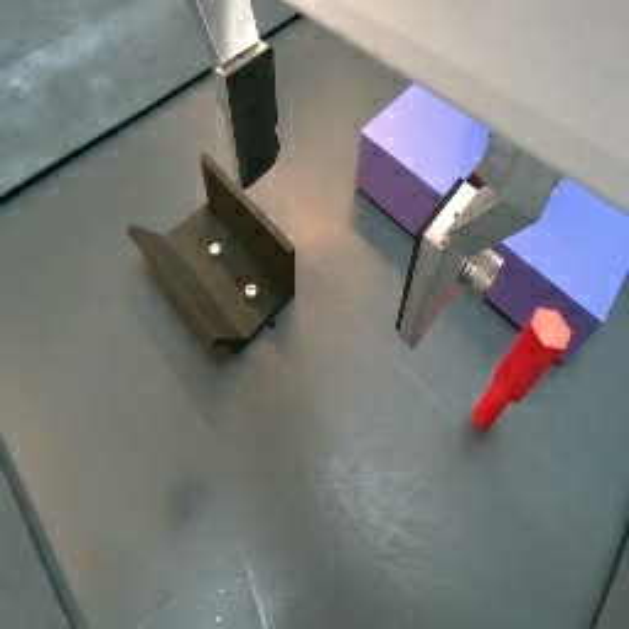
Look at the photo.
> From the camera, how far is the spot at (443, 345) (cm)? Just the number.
32.5
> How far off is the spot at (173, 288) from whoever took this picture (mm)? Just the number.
299
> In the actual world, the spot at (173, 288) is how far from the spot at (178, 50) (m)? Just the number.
0.284
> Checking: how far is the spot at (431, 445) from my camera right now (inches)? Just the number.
11.3
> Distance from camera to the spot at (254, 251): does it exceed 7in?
Yes
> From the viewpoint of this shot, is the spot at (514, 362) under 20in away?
Yes
